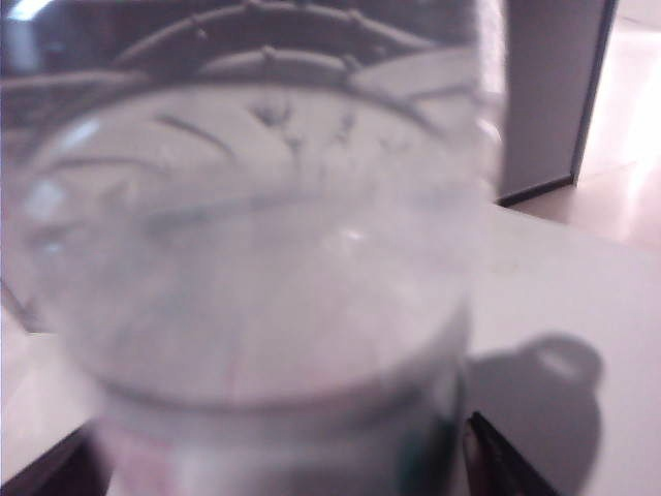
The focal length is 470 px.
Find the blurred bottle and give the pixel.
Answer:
(259, 259)

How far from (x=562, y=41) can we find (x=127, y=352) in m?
1.962

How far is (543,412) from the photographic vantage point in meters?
0.202

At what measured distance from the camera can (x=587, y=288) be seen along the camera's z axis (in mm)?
275

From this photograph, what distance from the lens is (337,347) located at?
0.236 metres

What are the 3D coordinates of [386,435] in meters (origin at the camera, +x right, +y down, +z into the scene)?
(0.021, 0.079, 0.197)

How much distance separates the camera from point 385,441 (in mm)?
195

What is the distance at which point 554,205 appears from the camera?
2075 mm

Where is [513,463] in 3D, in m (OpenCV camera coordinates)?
(0.032, 0.039, 0.084)

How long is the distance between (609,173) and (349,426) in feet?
8.425

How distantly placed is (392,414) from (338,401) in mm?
25

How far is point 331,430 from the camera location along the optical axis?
0.197m

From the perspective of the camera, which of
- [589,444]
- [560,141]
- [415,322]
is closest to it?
[589,444]

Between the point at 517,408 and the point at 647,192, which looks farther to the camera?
the point at 647,192

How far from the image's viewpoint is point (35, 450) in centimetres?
19.6

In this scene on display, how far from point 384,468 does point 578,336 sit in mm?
127

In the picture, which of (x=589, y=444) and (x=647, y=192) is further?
(x=647, y=192)

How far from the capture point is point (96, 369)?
0.228 m
